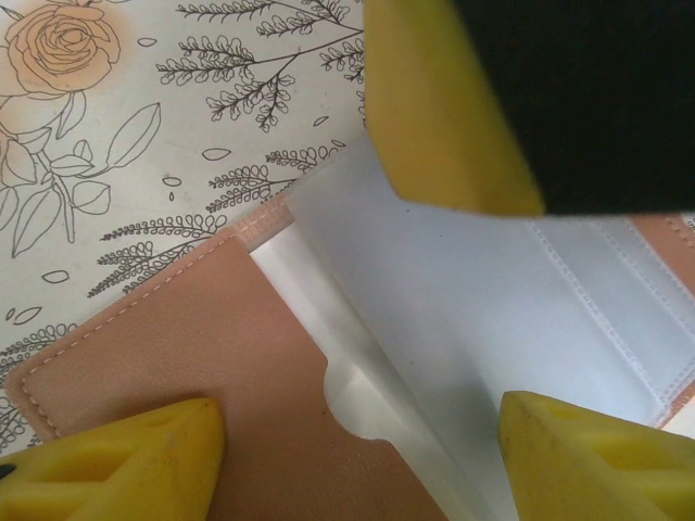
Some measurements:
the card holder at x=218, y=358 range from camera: 3.9 inches.
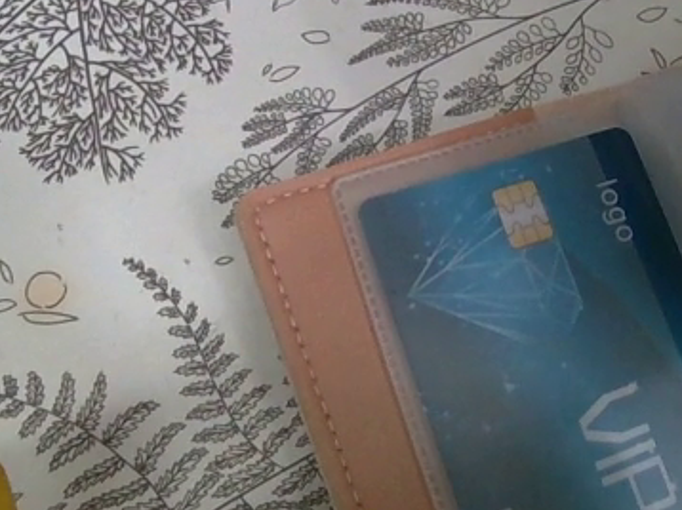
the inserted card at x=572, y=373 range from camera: 4.9 inches.
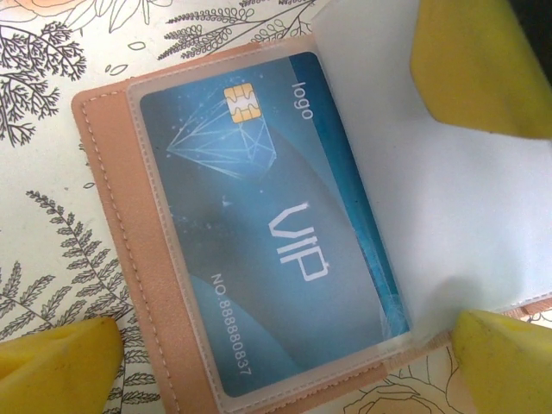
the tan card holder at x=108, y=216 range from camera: 3.8 inches.
